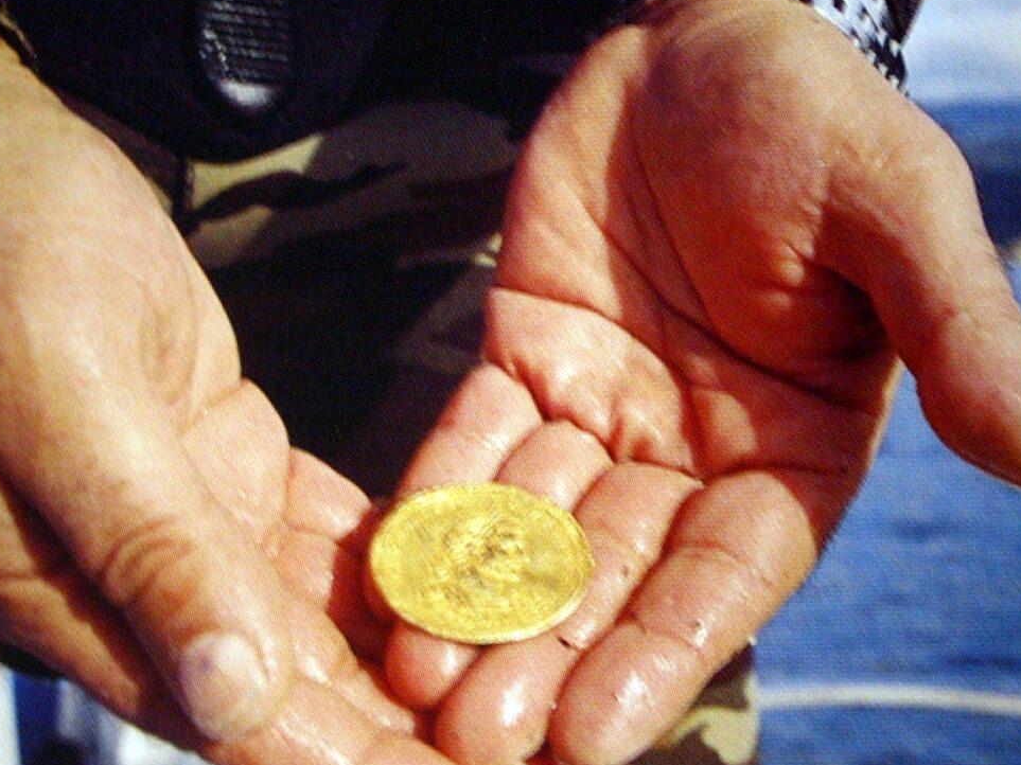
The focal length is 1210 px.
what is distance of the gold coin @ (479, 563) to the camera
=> 20.7 centimetres
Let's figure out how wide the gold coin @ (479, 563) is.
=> 3.8 centimetres
